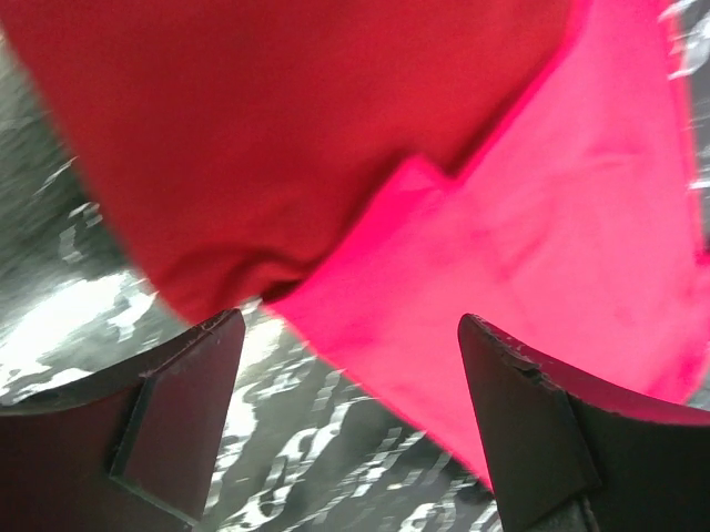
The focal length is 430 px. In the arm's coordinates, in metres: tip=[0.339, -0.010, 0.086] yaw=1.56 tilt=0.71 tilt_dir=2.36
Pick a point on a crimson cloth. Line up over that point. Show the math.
Crimson cloth: at (245, 135)
Where the gripper would land: (288, 272)
Offset right in the picture ≈ -0.013 m
Offset up in the picture ≈ 0.059 m
Picture right, in the arm's axes = (cos(yaw), sin(yaw)) = (cos(1.56), sin(1.56)) = (0.011, 1.000)
Picture up, in the arm's axes = (-sin(yaw), cos(yaw)) = (-1.000, 0.011)
Move = offset right · picture right + offset up · picture up = -0.013 · (0.011, 1.000) + 0.059 · (-1.000, 0.011) = (-0.059, -0.012) m
Goal = tip + move = (0.339, -0.010) + (-0.059, -0.012) = (0.280, -0.022) m
Distance to move = √((-0.059)² + (-0.012)²) = 0.060 m
Lined up already (within 0.02 m)? 0.060 ≥ 0.02, so no
